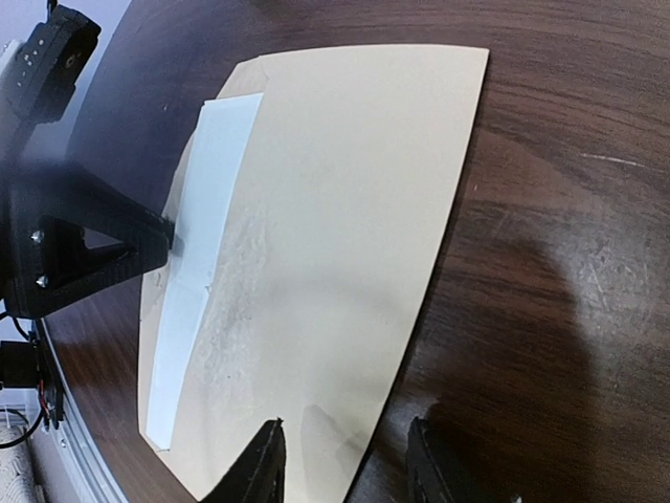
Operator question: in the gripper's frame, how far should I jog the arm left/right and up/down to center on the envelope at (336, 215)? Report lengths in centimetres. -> left by 0.3cm, up by 4.9cm
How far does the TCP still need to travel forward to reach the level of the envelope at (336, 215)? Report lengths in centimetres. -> 5.2cm
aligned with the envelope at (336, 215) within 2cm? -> no
